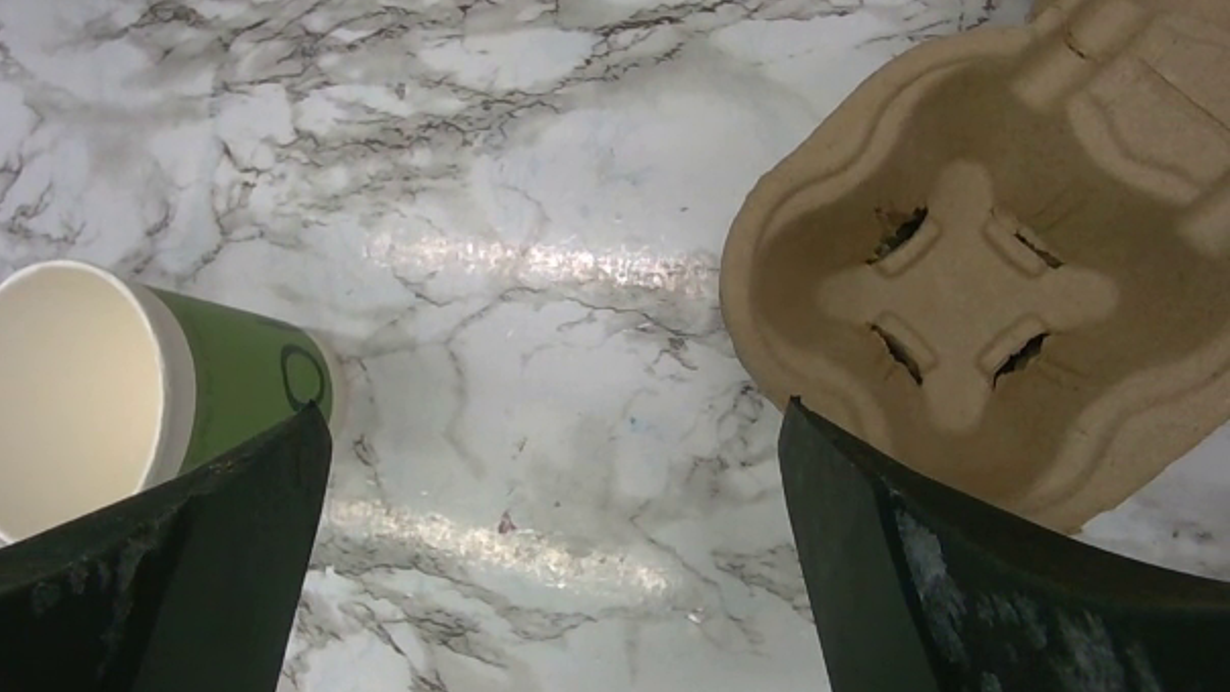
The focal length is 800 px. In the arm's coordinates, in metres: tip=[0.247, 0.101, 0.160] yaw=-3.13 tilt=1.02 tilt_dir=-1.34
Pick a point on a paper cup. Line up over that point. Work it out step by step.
Paper cup: pixel (100, 383)
Where the gripper would land: (699, 419)
Offset right in the picture ≈ -0.194 m
Offset up in the picture ≈ 0.013 m
Picture right, in the arm's axes = (cos(yaw), sin(yaw)) = (cos(-3.13), sin(-3.13)) = (-1.000, -0.012)
Picture up, in the arm's axes = (-sin(yaw), cos(yaw)) = (0.012, -1.000)
Move = offset right * picture right + offset up * picture up = -0.194 * (-1.000, -0.012) + 0.013 * (0.012, -1.000) = (0.194, -0.011) m
Target = tip + move = (0.247, 0.101) + (0.194, -0.011) = (0.441, 0.090) m
Length of the move = sqrt(0.194^2 + (-0.011)^2) = 0.194 m
Lined up before moving (within 0.02 m)? 0.194 >= 0.02, so no
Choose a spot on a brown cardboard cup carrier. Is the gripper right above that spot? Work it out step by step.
Brown cardboard cup carrier: pixel (978, 271)
Where the gripper would land: (699, 419)
Offset right in the picture ≈ 0.086 m
Offset up in the picture ≈ 0.039 m
Picture right, in the arm's axes = (cos(yaw), sin(yaw)) = (cos(-3.13), sin(-3.13)) = (-1.000, -0.012)
Picture up, in the arm's axes = (-sin(yaw), cos(yaw)) = (0.012, -1.000)
Move = offset right * picture right + offset up * picture up = 0.086 * (-1.000, -0.012) + 0.039 * (0.012, -1.000) = (-0.086, -0.040) m
Target = tip + move = (0.247, 0.101) + (-0.086, -0.040) = (0.161, 0.061) m
Length of the move = sqrt((-0.086)^2 + (-0.040)^2) = 0.095 m
Lined up (within 0.02 m)? 0.095 >= 0.02, so no
